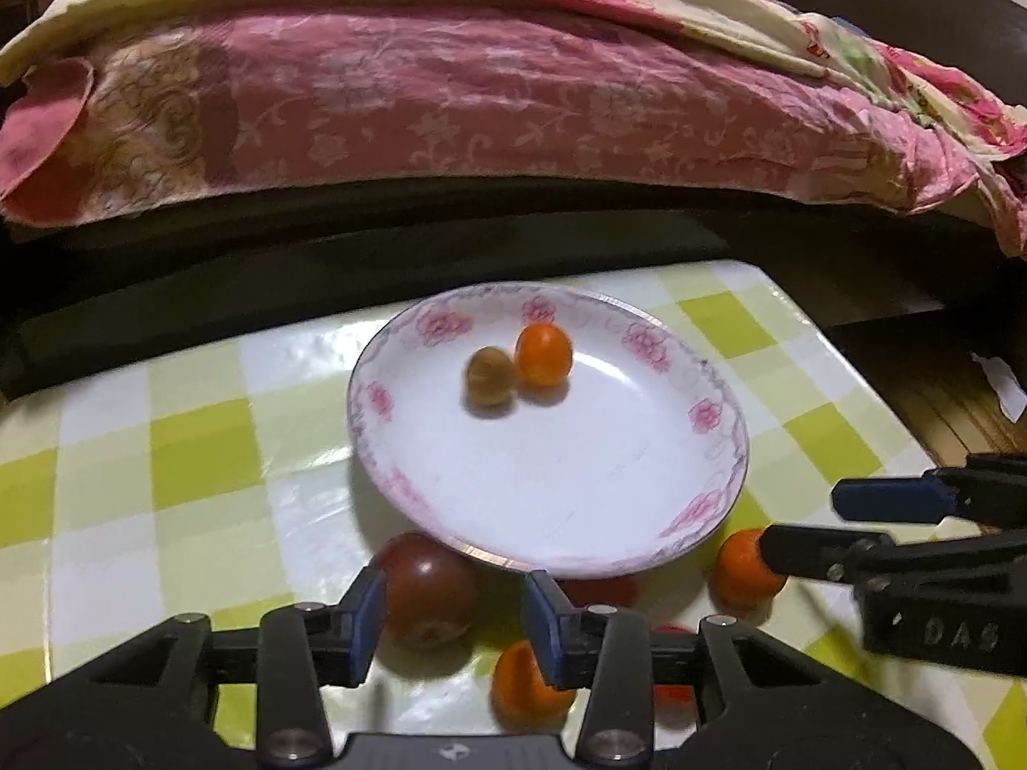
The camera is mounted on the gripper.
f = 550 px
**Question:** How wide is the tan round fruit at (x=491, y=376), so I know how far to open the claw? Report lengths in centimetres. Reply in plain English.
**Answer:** The tan round fruit at (x=491, y=376) measures 2.6 cm across.

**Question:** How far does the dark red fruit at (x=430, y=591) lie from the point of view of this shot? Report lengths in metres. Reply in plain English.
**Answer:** The camera is separated from the dark red fruit at (x=430, y=591) by 0.180 m.

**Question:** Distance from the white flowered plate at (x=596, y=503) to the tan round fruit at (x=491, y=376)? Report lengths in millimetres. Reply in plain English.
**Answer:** The tan round fruit at (x=491, y=376) and the white flowered plate at (x=596, y=503) are 80 mm apart.

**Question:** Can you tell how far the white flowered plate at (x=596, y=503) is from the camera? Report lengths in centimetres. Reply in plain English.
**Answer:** In camera coordinates, the white flowered plate at (x=596, y=503) has a depth of 23.7 cm.

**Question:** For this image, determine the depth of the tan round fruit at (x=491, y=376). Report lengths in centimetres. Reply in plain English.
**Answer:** From the lens, the tan round fruit at (x=491, y=376) is about 26.4 cm away.

